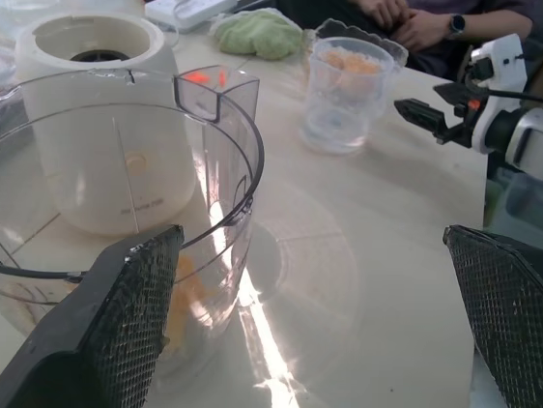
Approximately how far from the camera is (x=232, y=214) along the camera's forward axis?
0.137 metres

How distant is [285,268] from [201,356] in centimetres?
10.5

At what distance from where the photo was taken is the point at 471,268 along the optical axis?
8.8 cm

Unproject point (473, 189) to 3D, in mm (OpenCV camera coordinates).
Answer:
(249, -19, 462)

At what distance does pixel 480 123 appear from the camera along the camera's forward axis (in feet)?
1.279

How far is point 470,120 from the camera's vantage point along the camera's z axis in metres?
0.404

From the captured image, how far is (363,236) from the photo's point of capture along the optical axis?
383mm

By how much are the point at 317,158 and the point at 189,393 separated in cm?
29.4

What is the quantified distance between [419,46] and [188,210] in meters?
0.889

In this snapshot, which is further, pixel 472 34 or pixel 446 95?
pixel 472 34

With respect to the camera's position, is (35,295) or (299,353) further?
(299,353)

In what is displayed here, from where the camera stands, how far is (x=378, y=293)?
13.24 inches

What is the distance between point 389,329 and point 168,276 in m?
0.267

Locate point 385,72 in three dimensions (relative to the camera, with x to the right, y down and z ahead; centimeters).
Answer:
(13.4, -15.5, 44.8)

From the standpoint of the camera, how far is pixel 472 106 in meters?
0.400

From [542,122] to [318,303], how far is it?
0.909 feet

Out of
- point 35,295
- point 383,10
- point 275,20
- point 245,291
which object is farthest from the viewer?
point 383,10

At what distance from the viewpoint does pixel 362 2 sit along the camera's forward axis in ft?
3.042

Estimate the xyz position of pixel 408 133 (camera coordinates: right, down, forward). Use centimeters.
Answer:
(18.8, -9.7, 52.4)

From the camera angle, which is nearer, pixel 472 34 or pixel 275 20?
pixel 275 20

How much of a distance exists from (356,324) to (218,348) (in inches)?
4.45

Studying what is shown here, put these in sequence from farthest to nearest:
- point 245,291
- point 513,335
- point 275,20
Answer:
point 275,20, point 245,291, point 513,335

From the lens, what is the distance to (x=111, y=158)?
0.802 feet
